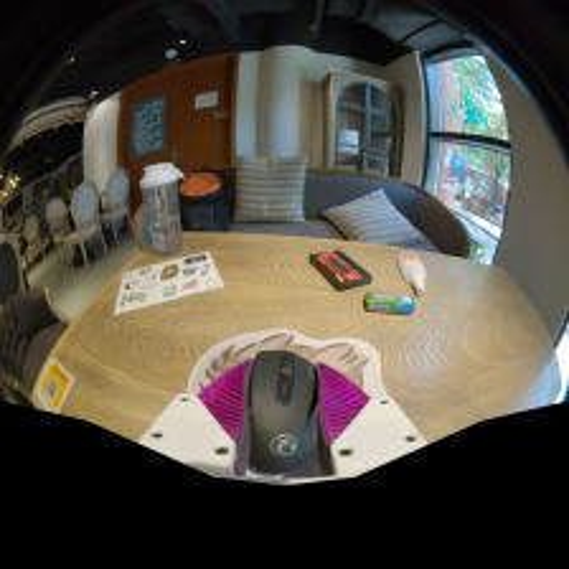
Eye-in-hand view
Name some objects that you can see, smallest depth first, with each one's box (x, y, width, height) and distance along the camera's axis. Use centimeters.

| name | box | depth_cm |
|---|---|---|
| green battery-shaped tube | [363, 292, 51, 23] | 33.5 |
| clear water bottle | [140, 163, 43, 94] | 38.3 |
| white plastic bottle | [399, 251, 28, 44] | 41.2 |
| white sticker sheet | [114, 251, 110, 64] | 41.6 |
| black and red box | [310, 251, 61, 39] | 42.1 |
| white chair | [135, 203, 17, 48] | 101.6 |
| black bag | [178, 168, 51, 63] | 108.8 |
| striped pillow | [323, 188, 99, 58] | 113.5 |
| striped pillow | [234, 155, 73, 66] | 123.1 |
| wooden glass cabinet | [325, 71, 79, 107] | 165.0 |
| white chair | [102, 168, 33, 76] | 209.9 |

